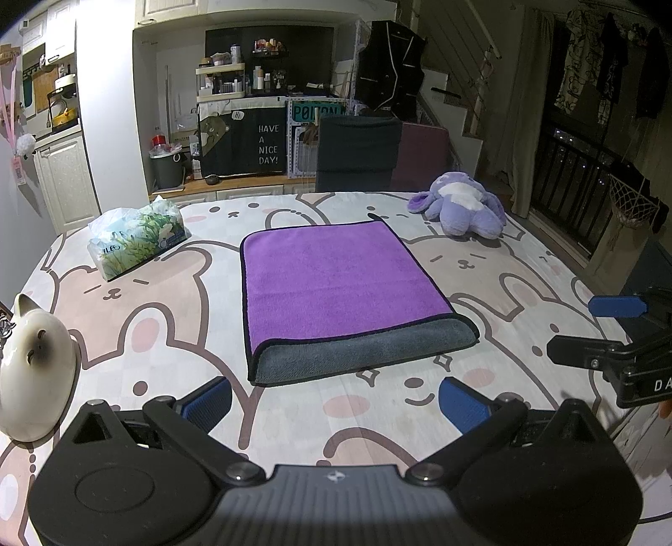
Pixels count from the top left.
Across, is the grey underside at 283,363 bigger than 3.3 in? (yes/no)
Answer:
no
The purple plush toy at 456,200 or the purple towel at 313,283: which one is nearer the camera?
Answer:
purple towel
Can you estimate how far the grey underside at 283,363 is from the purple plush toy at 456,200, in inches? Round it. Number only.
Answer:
20
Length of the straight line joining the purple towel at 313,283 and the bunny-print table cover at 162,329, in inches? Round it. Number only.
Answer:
9
